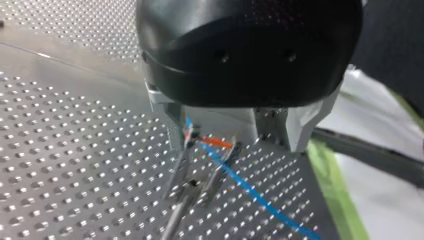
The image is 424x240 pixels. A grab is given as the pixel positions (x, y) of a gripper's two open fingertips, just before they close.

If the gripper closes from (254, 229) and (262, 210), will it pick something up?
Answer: No

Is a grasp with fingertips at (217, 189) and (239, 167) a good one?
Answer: Yes

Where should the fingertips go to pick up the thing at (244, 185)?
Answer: [[236, 194], [247, 180]]

